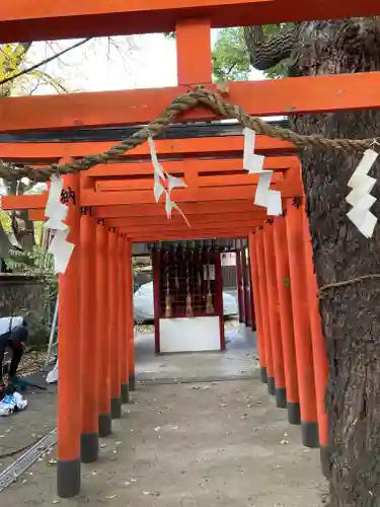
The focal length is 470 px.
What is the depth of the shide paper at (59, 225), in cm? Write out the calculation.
Edges: (52, 175), (64, 273)
Actual span ≈ 38.0 cm
Span in pixels = √((64 - 52)² + (273 - 175)²) = 99 px
Depth = focal length · actual span / span in pixels = 470 · 38.0 / 99 = 180.4 cm
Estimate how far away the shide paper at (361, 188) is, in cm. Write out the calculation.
Edges: (368, 148), (366, 238)
Actual span ≈ 33.4 cm
Span in pixels = √((368 - 366)² + (238 - 148)²) = 90 px
Depth = focal length · actual span / span in pixels = 470 · 33.4 / 90 = 174.4 cm
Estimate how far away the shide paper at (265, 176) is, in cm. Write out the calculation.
Edges: (245, 127), (273, 215)
Actual span ≈ 34.4 cm
Span in pixels = √((273 - 245)² + (215 - 127)²) = 92 px
Depth = focal length · actual span / span in pixels = 470 · 34.4 / 92 = 175.7 cm
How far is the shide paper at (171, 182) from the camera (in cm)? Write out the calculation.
Edges: (149, 137), (190, 227)
Actual span ≈ 36.1 cm
Span in pixels = √((190 - 149)² + (227 - 137)²) = 99 px
Depth = focal length · actual span / span in pixels = 470 · 36.1 / 99 = 171.4 cm
